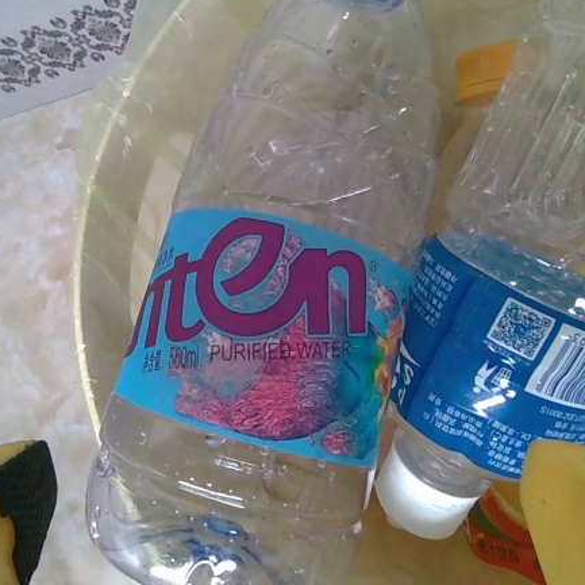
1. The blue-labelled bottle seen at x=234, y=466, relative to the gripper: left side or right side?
Left.
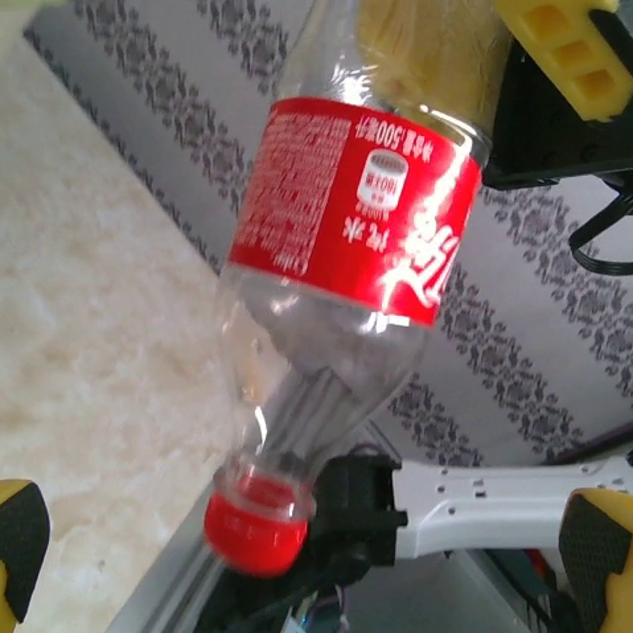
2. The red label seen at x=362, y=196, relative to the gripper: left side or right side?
Right.
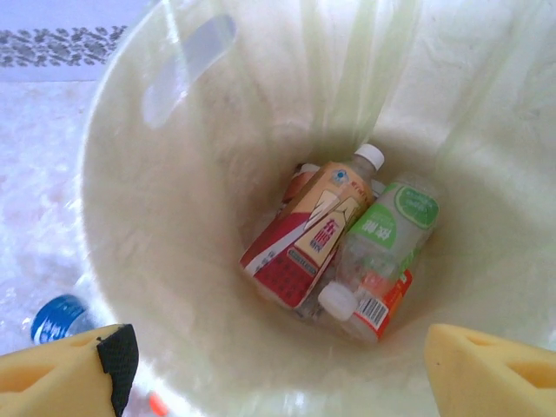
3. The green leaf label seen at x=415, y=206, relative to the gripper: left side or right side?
Right.
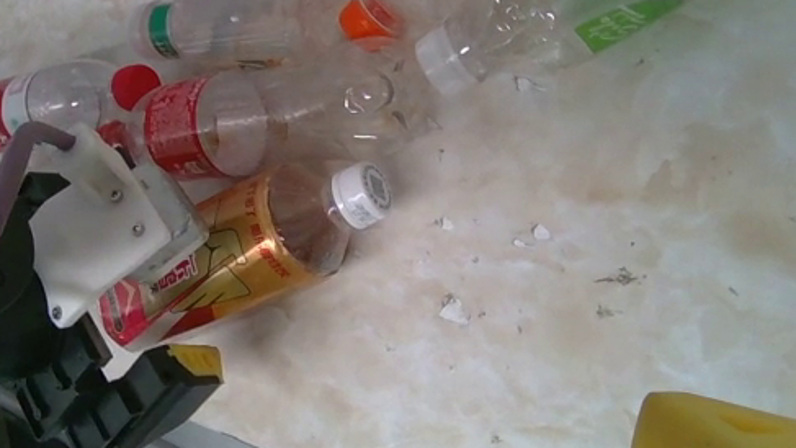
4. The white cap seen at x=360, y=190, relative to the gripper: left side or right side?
Right.
